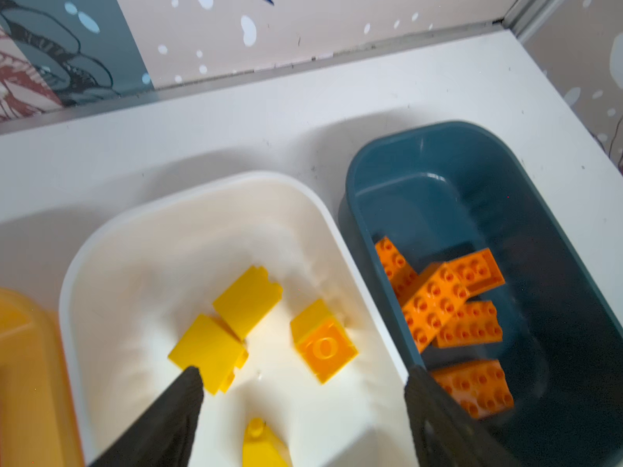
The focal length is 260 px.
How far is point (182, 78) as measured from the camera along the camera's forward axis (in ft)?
0.95

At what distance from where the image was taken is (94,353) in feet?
0.46

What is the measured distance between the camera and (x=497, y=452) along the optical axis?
0.06 meters

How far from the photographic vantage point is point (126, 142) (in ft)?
0.78

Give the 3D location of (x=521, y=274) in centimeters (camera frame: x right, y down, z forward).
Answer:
(19.4, 3.6, 25.0)

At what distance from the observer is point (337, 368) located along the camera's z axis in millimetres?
175

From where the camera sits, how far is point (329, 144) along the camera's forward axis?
28.0 centimetres

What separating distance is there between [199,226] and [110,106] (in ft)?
0.62

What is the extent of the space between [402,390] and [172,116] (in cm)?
29.1

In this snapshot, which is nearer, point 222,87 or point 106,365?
point 106,365

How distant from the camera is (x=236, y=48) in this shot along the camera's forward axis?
28.9 centimetres

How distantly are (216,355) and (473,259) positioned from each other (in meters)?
0.24

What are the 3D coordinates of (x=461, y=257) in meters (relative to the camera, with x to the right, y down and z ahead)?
(0.147, 0.022, 0.266)

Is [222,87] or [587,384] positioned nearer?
[587,384]

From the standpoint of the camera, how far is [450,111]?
33.0 cm

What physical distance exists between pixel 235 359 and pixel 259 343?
0.114 feet

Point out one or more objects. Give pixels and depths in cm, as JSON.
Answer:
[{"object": "white tray", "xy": [139, 250], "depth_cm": 17.4}]
